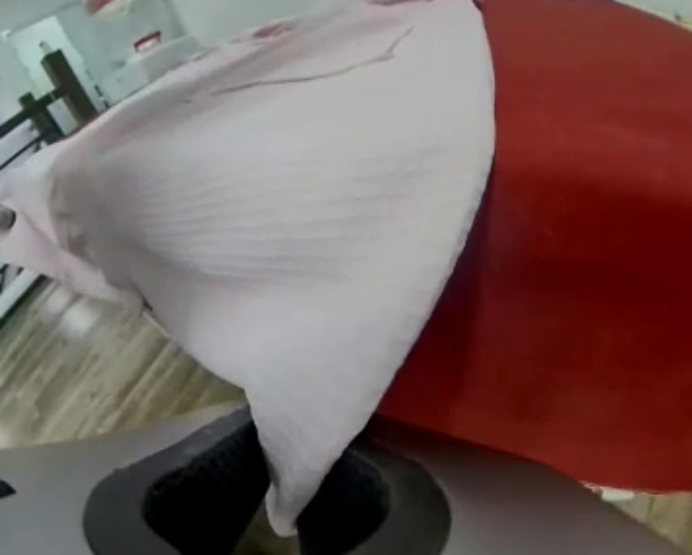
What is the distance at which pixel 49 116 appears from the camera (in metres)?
1.262

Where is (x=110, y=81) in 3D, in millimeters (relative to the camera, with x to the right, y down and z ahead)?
(-809, -714, 700)

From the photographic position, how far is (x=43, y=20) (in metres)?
1.522

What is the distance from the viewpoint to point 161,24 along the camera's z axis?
26.32 inches

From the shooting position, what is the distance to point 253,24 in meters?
0.712

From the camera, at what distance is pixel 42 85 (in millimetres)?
1647

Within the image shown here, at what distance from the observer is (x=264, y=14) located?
68.0 centimetres

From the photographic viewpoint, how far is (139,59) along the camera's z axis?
62.0 centimetres

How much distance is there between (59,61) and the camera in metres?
1.090

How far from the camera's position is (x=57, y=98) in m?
1.212
